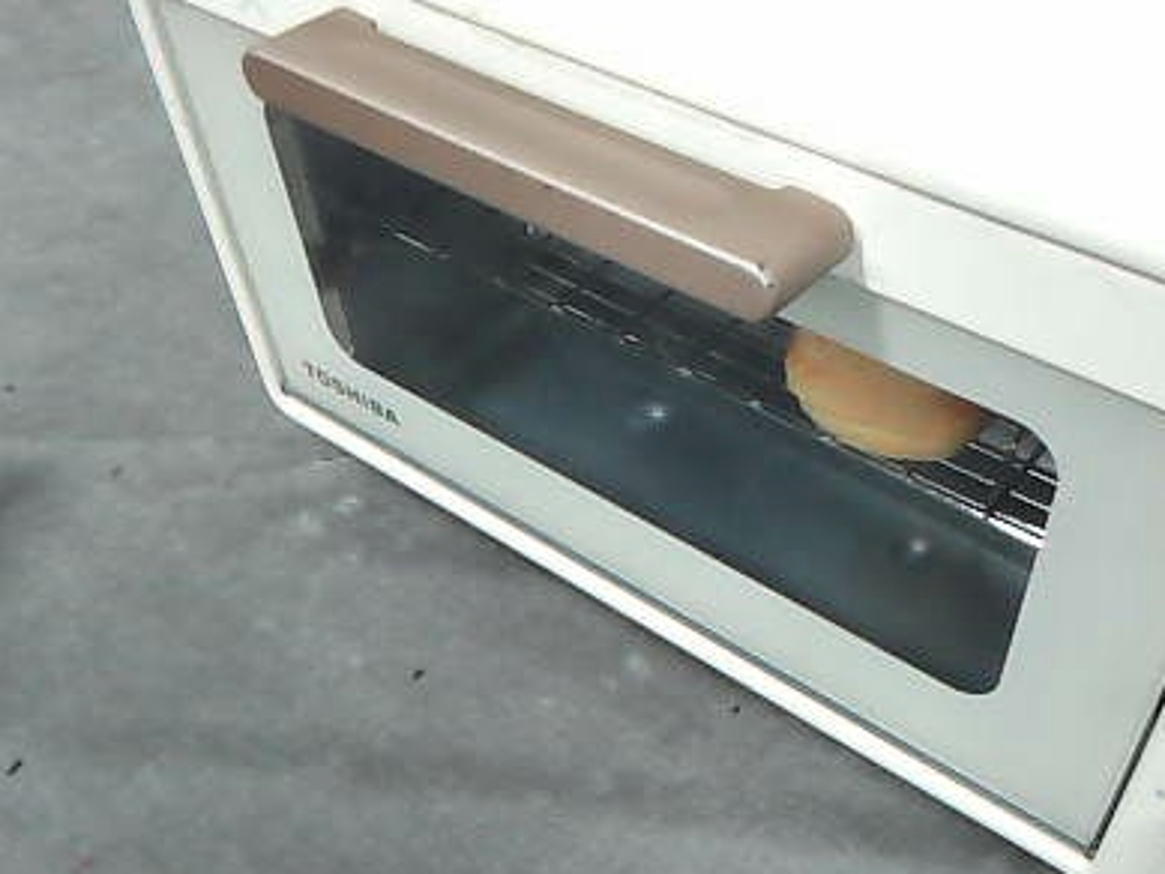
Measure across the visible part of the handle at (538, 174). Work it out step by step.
True size ≈ 2.4 cm
Edge pixels: (521, 217), (565, 108)
Size in pixels = √((565 - 521)² + (217 - 108)²) = 118 px
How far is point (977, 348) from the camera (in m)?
0.24
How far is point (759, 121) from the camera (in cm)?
24.0
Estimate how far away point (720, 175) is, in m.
0.25
